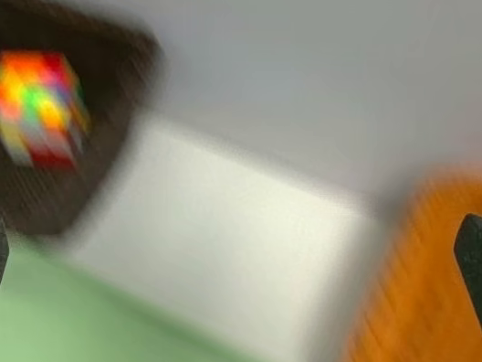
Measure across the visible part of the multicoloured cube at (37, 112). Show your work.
Real span ≈ 9.9 cm
Opposite edges: (37, 51), (37, 165)
Span in pixels = 165 - 51 = 114 px
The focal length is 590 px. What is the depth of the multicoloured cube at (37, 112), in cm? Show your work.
Distance = focal length × real span / span in pixels = 590 × 9.9 / 114 = 51.2 cm
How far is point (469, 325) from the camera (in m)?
0.431
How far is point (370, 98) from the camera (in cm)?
40.6
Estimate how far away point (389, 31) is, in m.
0.358
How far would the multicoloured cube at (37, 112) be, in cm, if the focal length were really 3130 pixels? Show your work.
Distance = focal length × real span / span in pixels = 3130 × 9.9 / 114 = 271.8 cm
